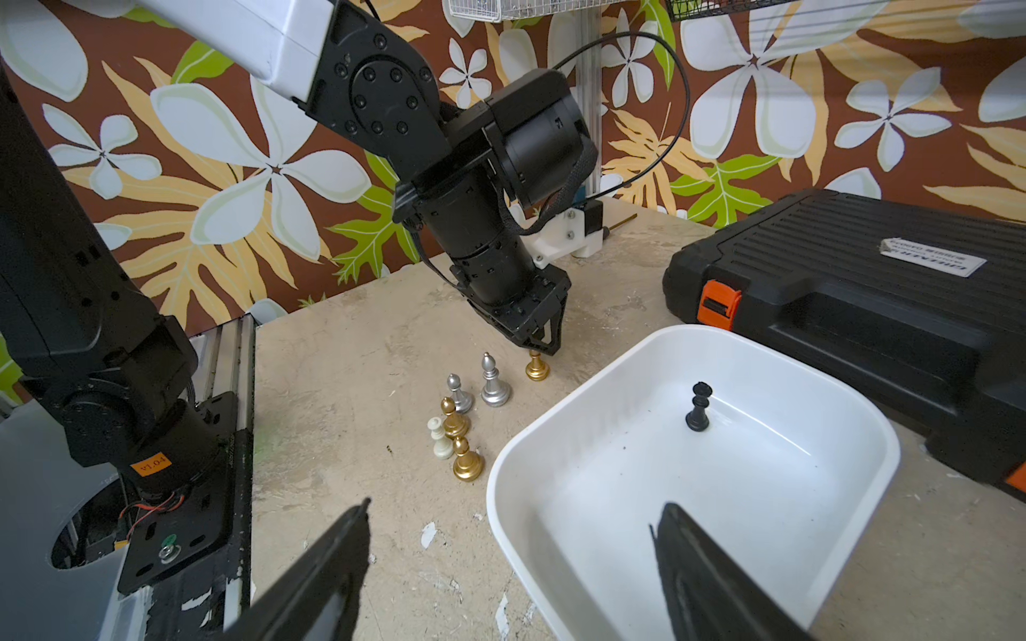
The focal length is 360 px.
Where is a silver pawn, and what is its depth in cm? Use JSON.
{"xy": [465, 399], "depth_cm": 37.1}
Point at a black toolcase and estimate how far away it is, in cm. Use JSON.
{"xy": [792, 279], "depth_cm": 33.0}
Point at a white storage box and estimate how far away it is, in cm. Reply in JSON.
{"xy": [778, 479], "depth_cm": 26.8}
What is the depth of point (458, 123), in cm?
23.2
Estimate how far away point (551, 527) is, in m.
0.27
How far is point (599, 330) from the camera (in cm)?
43.9
